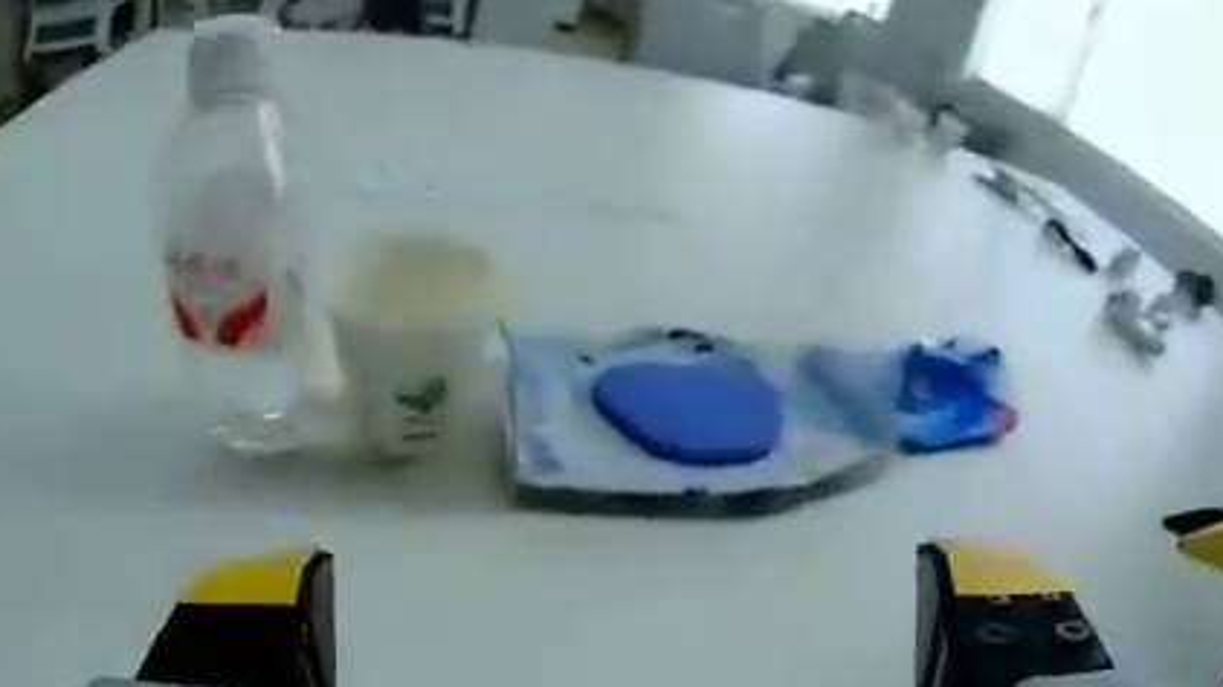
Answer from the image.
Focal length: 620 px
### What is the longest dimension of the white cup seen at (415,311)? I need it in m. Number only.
0.094

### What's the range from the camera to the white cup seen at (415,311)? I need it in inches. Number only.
8.7

